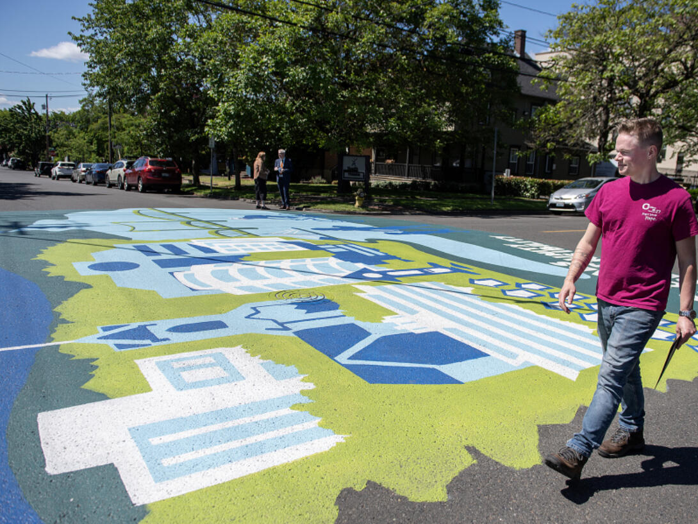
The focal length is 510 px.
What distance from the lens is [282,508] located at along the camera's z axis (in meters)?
2.53

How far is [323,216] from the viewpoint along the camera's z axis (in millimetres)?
16182

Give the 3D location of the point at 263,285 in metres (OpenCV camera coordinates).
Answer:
(-1.15, 0.31, 6.81)

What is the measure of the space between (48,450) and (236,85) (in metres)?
18.1

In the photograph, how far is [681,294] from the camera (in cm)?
280

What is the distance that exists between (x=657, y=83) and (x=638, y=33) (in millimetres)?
3105

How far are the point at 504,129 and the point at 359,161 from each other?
18428 millimetres

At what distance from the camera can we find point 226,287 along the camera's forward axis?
21.7 ft

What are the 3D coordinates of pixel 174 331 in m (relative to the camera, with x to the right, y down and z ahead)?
(-1.69, 0.67, 4.92)

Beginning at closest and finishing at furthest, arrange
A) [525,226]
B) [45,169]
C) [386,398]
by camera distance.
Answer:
[386,398] < [525,226] < [45,169]

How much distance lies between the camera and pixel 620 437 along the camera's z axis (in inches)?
125

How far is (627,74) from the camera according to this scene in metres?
23.3

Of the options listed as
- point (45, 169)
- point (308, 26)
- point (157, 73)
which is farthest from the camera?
point (45, 169)

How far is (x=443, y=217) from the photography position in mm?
17984

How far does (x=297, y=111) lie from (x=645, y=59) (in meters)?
16.2

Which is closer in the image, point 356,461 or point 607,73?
point 356,461

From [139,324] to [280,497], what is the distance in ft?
10.2

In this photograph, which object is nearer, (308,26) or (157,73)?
(308,26)

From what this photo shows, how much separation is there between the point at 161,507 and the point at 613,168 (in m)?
54.5

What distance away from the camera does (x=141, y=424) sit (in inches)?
128

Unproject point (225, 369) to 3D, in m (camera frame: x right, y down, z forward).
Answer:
(-1.00, 0.87, 4.12)

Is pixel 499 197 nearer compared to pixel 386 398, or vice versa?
pixel 386 398

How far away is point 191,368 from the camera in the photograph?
411 cm
